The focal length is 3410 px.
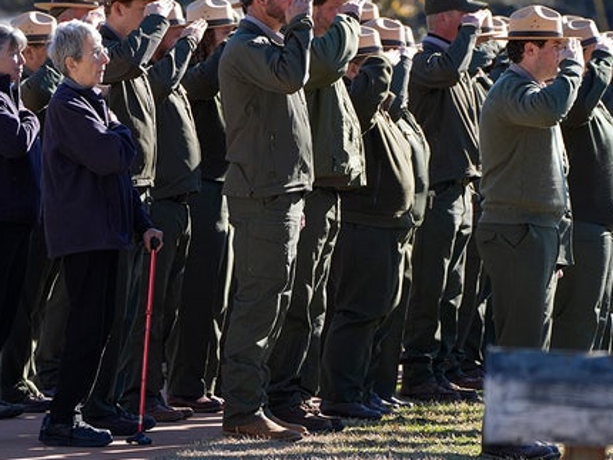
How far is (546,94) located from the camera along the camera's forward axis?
14883 millimetres

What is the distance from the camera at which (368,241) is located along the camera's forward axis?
17049mm

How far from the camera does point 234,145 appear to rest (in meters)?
15.5

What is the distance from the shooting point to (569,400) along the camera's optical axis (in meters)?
9.70

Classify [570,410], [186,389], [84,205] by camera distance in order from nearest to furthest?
[570,410] < [84,205] < [186,389]

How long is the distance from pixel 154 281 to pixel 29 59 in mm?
1642

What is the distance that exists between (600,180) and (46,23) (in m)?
3.08

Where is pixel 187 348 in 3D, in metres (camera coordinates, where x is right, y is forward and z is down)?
(-0.61, 17.48, 0.61)

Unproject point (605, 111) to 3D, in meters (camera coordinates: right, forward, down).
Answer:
(1.47, 16.79, -0.58)

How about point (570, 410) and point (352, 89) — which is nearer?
point (570, 410)

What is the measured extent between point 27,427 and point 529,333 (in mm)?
2576

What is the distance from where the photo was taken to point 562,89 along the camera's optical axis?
14.8 metres

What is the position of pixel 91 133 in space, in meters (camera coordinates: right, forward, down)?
(-0.92, 14.64, -0.42)

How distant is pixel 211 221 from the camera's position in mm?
17444

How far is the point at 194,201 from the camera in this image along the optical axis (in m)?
17.4

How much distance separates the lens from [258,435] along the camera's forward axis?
1556cm

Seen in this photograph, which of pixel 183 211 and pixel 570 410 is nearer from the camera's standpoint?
pixel 570 410

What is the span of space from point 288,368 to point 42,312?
75.6 inches

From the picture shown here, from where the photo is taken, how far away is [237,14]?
18.2 meters

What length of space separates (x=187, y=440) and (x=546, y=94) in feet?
7.86

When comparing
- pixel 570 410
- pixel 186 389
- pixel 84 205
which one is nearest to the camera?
pixel 570 410

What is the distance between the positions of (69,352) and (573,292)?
272cm
